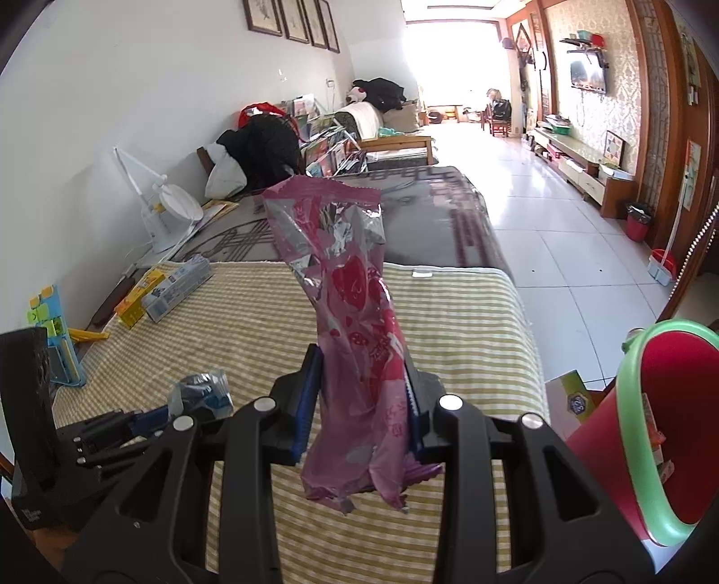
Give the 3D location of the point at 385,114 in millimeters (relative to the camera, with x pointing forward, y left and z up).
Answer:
(2867, -339, 2006)

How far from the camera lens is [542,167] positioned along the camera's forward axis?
2.550 meters

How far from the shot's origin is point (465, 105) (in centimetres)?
397.5

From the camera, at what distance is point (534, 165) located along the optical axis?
2.612 meters

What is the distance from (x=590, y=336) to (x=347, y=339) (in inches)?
55.02

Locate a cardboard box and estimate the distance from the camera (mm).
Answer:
[568, 395], 336 mm

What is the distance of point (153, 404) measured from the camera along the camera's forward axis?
259mm

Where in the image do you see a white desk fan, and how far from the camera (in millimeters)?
(168, 210), 624 millimeters

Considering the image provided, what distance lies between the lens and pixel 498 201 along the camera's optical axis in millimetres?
2052

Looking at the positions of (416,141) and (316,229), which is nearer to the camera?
(316,229)

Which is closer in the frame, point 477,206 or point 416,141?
point 477,206

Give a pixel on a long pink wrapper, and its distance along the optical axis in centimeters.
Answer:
[354, 314], 10.8 centimeters

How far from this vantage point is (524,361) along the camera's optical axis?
0.228 metres

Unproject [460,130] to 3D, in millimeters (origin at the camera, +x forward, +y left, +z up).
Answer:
(4233, -1867, 2749)

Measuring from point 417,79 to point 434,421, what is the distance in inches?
155.44

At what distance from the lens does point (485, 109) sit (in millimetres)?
3873

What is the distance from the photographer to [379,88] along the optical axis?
9.296 ft

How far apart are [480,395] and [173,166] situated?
105.7 cm

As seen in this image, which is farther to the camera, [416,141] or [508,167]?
[508,167]

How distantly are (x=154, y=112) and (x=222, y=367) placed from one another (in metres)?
0.911
